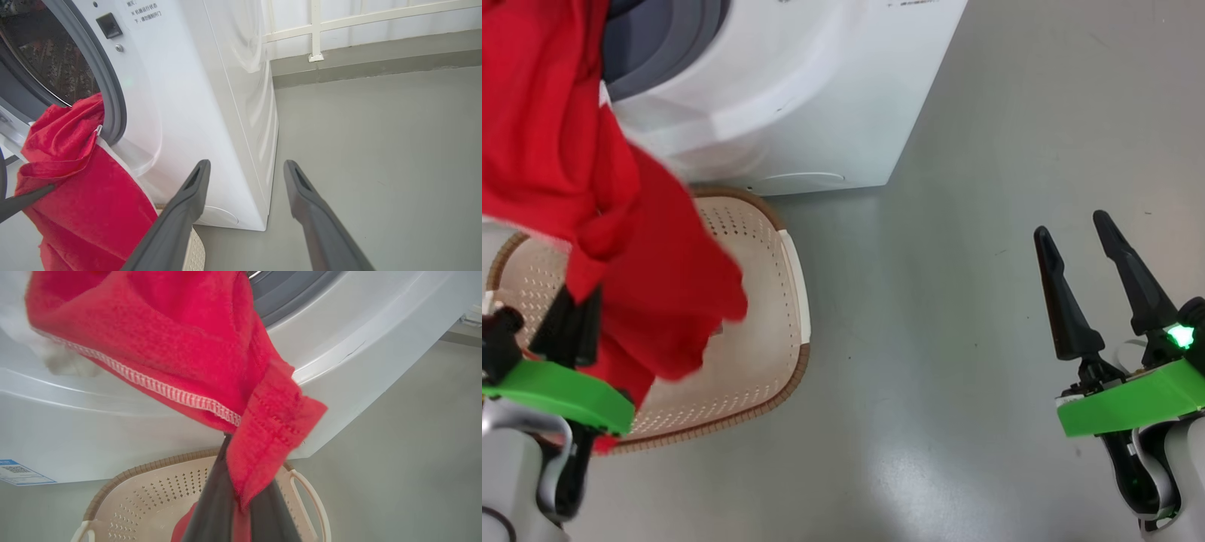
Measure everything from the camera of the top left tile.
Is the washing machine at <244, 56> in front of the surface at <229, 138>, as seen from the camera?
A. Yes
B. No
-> B. No
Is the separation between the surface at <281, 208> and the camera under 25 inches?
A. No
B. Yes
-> B. Yes
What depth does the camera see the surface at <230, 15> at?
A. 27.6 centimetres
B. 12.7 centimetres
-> A. 27.6 centimetres
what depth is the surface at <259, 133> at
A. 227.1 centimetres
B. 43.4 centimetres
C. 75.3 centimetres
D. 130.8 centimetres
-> B. 43.4 centimetres
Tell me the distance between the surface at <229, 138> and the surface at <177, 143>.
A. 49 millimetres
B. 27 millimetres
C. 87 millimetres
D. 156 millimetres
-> C. 87 millimetres
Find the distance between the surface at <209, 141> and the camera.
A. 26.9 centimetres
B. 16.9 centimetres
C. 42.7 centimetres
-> A. 26.9 centimetres
